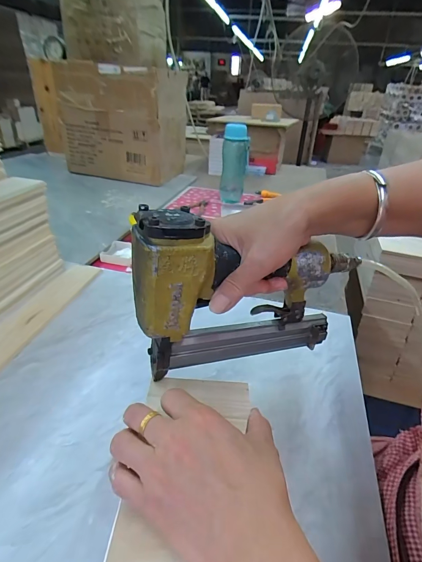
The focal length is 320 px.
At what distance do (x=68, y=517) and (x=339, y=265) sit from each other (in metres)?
0.352

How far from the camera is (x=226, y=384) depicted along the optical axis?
32.5cm

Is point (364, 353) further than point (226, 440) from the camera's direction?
Yes

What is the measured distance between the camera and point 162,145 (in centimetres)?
112.8

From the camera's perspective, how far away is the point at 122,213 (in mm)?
893

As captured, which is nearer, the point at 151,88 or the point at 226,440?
the point at 226,440

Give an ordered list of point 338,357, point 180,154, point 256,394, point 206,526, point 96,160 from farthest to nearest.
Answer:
point 180,154
point 96,160
point 338,357
point 256,394
point 206,526

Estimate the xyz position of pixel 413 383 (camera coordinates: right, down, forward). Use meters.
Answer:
(0.473, 0.241, 0.742)

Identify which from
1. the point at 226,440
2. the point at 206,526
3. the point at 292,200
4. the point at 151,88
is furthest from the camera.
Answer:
the point at 151,88

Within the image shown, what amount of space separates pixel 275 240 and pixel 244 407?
162mm

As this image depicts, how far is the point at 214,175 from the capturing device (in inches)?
55.02

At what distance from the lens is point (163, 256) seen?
235 mm

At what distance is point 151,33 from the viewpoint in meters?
1.271

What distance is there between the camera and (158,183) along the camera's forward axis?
1198 millimetres

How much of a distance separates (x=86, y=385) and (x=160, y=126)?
37.29 inches

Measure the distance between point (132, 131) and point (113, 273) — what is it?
668 mm

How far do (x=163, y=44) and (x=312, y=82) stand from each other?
1179 millimetres

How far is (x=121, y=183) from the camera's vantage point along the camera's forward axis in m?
1.138

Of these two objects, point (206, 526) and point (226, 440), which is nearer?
point (206, 526)

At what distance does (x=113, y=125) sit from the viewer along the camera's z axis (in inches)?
42.07

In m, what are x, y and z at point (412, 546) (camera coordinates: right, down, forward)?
(0.166, 0.219, 0.262)

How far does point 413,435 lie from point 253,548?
26.8cm

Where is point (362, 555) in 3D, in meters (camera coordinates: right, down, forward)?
(0.124, 0.225, 0.261)
